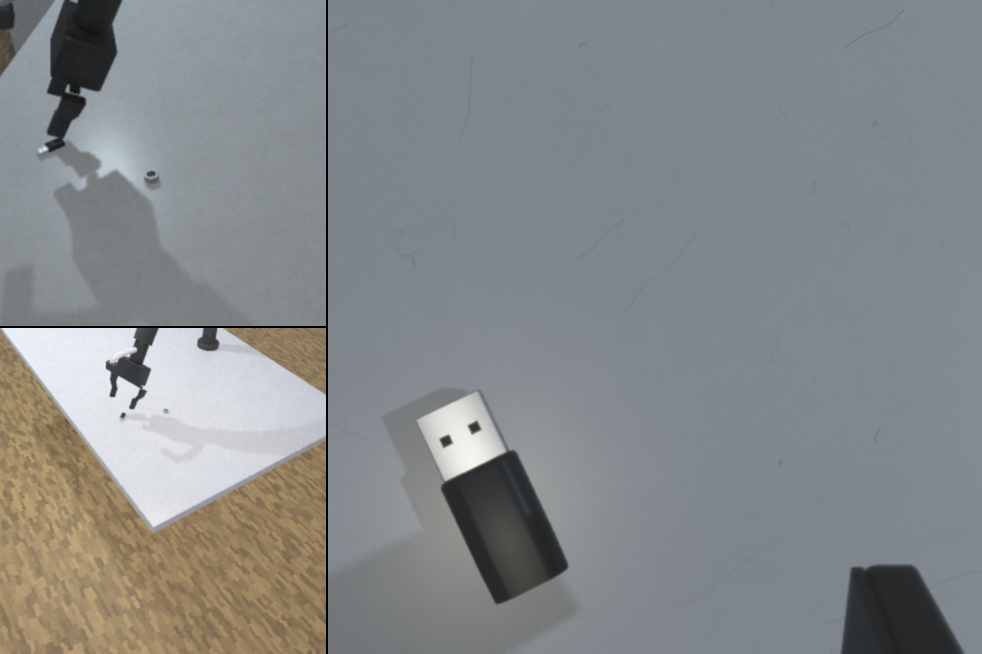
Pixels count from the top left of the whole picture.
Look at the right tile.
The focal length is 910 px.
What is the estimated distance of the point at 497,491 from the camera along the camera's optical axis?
0.152m

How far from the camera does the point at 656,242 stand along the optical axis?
0.547 ft

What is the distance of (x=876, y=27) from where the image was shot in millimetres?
173

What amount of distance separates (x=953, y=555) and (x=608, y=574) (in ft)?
0.206

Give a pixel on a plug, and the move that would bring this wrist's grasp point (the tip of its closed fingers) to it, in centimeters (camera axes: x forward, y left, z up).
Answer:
(492, 497), offset (3.5, 1.5, 1.1)

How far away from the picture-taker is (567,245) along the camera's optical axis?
16.5 cm

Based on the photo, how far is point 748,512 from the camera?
6.48 inches

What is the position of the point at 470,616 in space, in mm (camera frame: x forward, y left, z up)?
(159, 33, -51)

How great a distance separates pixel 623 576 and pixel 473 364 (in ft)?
0.153

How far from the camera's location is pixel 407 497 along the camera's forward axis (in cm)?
16.0

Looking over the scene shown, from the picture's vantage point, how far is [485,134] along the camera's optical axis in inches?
6.52

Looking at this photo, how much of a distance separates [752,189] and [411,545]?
0.291 feet

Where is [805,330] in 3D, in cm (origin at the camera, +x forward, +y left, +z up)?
(16.8, -2.8, -0.1)

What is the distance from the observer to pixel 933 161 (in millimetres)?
172

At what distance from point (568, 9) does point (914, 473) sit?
0.106 m
